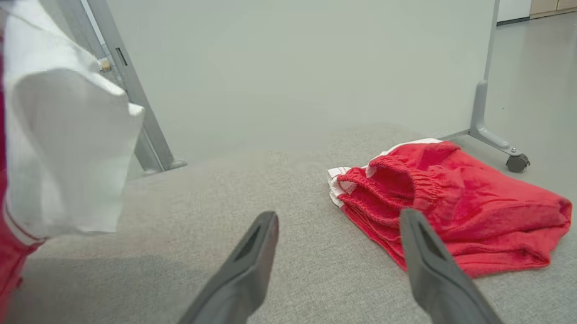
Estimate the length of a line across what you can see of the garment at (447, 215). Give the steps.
Real span ~ 18.0 cm
Edge pixels: (350, 167), (547, 264)
Span in pixels = sqrt((547 - 350)**2 + (264 - 167)**2) = 220 px
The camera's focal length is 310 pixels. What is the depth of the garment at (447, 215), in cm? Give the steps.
Depth = focal length * real span / span in pixels = 310 * 18.0 / 220 = 25.4 cm
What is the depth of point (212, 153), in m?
0.724
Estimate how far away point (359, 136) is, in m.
0.450
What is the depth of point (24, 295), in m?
0.255
